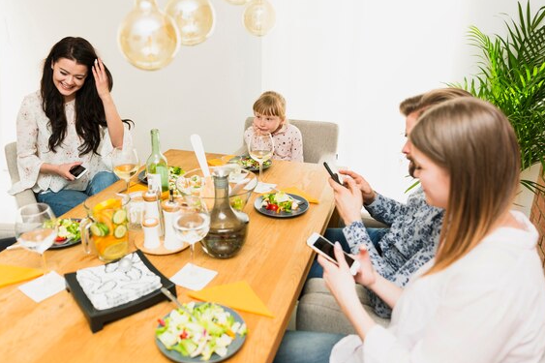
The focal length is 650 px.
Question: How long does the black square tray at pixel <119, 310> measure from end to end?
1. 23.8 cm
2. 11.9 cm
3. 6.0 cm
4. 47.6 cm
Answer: 1

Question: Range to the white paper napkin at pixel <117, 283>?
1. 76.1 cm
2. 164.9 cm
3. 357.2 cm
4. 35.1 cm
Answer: 2

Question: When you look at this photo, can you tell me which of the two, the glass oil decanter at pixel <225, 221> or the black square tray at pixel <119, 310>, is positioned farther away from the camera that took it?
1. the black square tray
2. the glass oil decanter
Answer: 2

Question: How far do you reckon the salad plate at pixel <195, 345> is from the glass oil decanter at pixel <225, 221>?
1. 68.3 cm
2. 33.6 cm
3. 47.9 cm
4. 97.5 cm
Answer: 3

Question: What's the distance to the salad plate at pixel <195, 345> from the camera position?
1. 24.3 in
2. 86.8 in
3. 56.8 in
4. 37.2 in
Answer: 3

